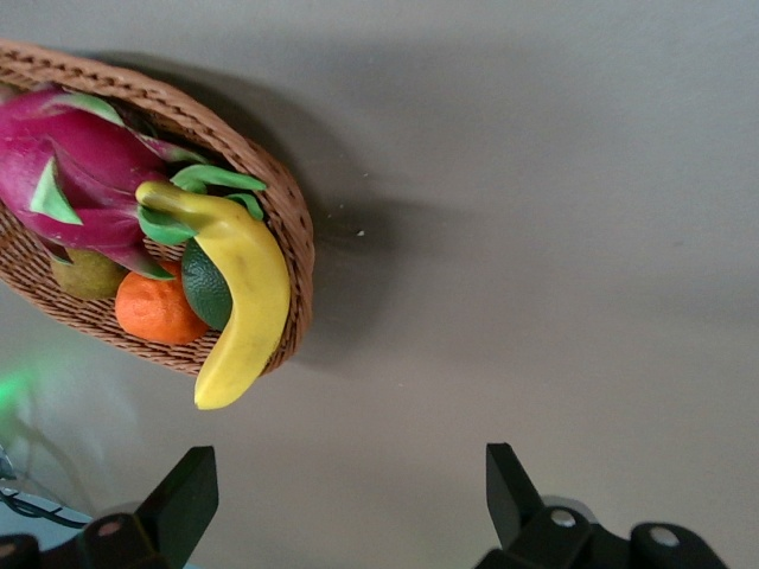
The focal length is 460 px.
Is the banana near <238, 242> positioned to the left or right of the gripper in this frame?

Left

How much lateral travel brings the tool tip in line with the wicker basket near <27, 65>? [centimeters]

21.0cm left

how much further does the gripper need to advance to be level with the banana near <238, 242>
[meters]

0.107m

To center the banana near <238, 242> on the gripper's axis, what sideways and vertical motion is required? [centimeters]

7.0cm left, 7.3cm up

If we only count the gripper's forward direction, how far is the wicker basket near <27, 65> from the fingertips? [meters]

0.145m

